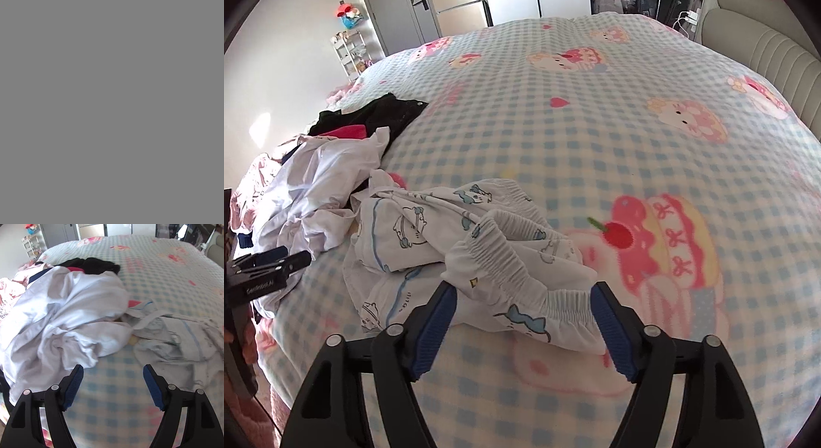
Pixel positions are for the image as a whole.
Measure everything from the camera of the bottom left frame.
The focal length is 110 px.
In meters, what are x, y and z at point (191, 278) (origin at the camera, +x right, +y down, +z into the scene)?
(0.537, -0.390, 0.487)

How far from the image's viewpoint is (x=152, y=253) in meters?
0.596

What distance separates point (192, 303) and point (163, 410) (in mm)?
471

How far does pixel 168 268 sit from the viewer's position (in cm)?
50.7

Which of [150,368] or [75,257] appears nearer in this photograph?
[150,368]

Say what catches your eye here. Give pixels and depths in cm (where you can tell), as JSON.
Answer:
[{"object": "black garment", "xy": [97, 265], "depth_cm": 40.1}, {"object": "rumpled white shirt", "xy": [63, 320]}]

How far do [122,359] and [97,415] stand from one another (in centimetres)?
12.3

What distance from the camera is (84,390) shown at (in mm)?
170

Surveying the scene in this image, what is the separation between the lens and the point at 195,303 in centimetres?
35.0

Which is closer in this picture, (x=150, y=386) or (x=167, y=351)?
(x=150, y=386)

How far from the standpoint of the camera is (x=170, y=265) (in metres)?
0.540

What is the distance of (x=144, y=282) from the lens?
0.378 metres

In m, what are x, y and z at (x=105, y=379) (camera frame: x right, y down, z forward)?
(-0.013, 0.082, 0.188)

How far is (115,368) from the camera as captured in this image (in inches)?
7.95

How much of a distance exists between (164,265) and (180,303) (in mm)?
397

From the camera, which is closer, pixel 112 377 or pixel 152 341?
pixel 112 377

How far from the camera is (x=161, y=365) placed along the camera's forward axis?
21.5 cm

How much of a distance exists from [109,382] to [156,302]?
288mm
